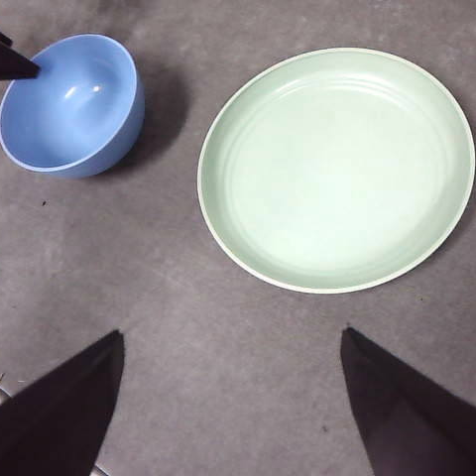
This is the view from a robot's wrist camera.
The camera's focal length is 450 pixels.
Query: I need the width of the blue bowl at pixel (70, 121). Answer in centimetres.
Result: roughly 12.7 cm
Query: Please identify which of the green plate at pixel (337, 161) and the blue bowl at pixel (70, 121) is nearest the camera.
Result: the green plate
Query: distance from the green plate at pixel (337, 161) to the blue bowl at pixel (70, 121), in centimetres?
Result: roughly 25.4 cm
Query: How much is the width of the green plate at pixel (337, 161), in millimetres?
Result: roughly 199 mm
